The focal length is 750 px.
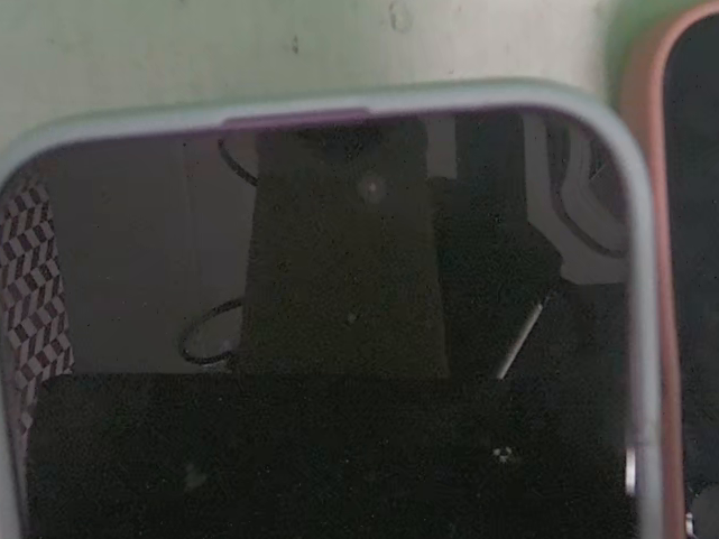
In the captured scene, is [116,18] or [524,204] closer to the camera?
[524,204]

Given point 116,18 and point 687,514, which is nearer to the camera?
point 116,18

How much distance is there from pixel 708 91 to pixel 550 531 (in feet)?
0.253

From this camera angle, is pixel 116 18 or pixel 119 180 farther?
pixel 116 18

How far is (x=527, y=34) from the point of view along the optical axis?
126 millimetres

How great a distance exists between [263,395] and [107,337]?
18mm

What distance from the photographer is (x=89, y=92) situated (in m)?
0.110

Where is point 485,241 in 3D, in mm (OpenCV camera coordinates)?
(14, -4, 88)

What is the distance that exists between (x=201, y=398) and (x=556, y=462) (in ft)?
0.129

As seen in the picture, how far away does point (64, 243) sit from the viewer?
82mm

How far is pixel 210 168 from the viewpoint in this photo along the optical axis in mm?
83

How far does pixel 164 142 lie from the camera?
0.269 feet

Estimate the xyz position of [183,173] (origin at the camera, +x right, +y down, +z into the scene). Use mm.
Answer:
(-20, -10, 83)

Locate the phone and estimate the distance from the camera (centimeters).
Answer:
[323,392], 8.7 centimeters

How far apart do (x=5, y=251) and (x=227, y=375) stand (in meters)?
0.028

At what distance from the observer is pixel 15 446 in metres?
0.083

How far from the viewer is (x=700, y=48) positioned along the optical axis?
12.9cm

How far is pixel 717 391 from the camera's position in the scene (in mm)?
142
